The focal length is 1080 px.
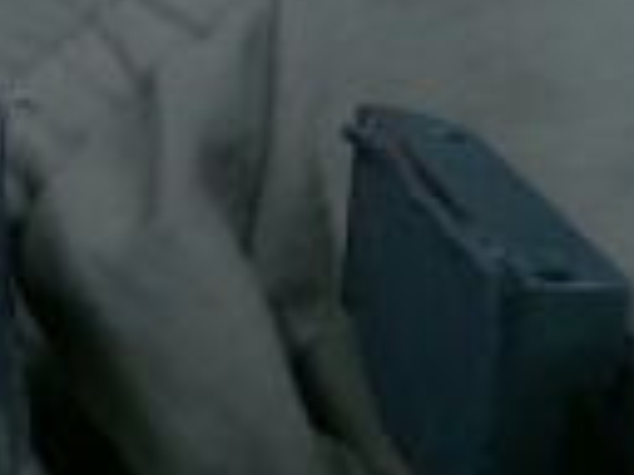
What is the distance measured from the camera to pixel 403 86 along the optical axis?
15.3 cm

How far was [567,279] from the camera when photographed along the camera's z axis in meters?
0.078

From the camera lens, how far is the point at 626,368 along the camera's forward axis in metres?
0.078

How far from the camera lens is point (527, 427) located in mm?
80
